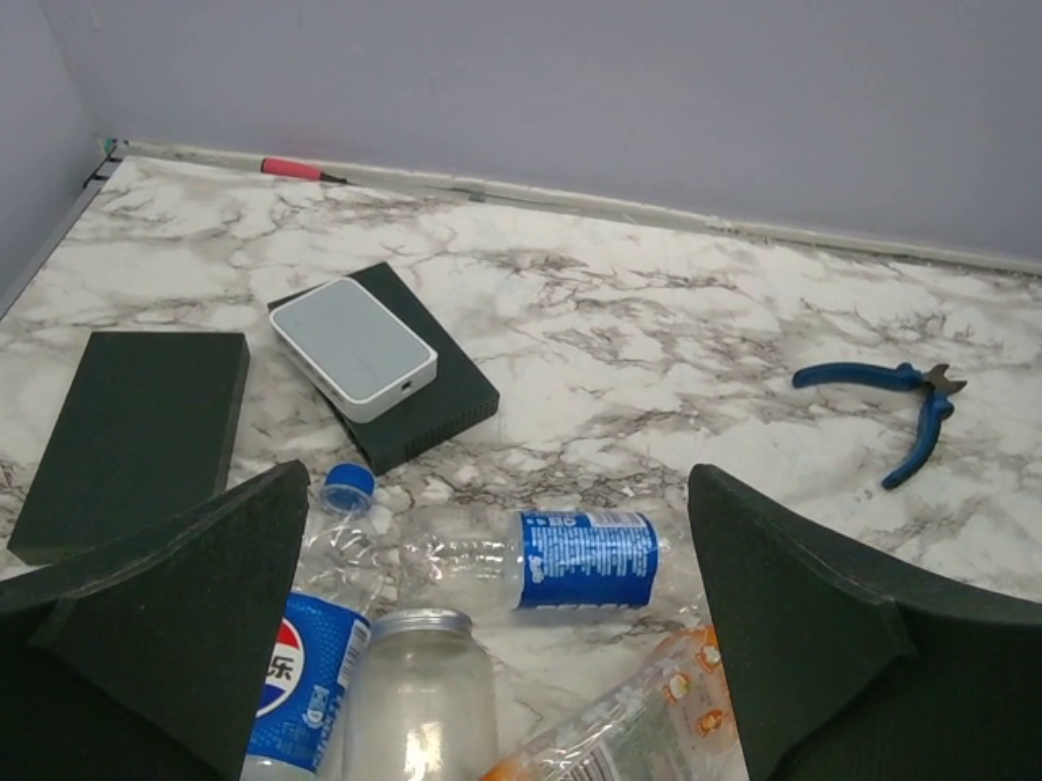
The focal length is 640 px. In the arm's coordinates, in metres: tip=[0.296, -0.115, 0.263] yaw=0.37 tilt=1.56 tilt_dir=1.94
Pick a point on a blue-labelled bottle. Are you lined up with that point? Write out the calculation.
Blue-labelled bottle: pixel (546, 560)
Spot straight below the gripper: (442, 723)
Offset right in the picture ~ 0.047 m
Offset up in the picture ~ 0.070 m
Picture right, in the arm's axes = (cos(yaw), sin(yaw)) = (cos(0.37), sin(0.37)) = (0.932, 0.362)
Picture up, in the arm's axes = (-sin(yaw), cos(yaw)) = (-0.362, 0.932)
Move = offset right * picture right + offset up * picture up = 0.047 * (0.932, 0.362) + 0.070 * (-0.362, 0.932) = (0.018, 0.082) m
New position = tip + move = (0.296, -0.115) + (0.018, 0.082) = (0.314, -0.033) m
Length of the move = sqrt(0.018**2 + 0.082**2) = 0.084 m
Lined up (within 0.02 m)? 0.084 >= 0.02, so no
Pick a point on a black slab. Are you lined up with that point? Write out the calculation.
Black slab: pixel (131, 423)
Spot straight below the gripper: (442, 723)
Offset right in the picture ~ -0.206 m
Offset up in the picture ~ 0.156 m
Picture right, in the arm's axes = (cos(yaw), sin(yaw)) = (cos(0.37), sin(0.37)) = (0.932, 0.362)
Picture up, in the arm's axes = (-sin(yaw), cos(yaw)) = (-0.362, 0.932)
Move = offset right * picture right + offset up * picture up = -0.206 * (0.932, 0.362) + 0.156 * (-0.362, 0.932) = (-0.248, 0.071) m
New position = tip + move = (0.296, -0.115) + (-0.248, 0.071) = (0.048, -0.044) m
Length of the move = sqrt((-0.248)**2 + 0.071**2) = 0.258 m
Lined up (within 0.02 m)? 0.258 >= 0.02, so no
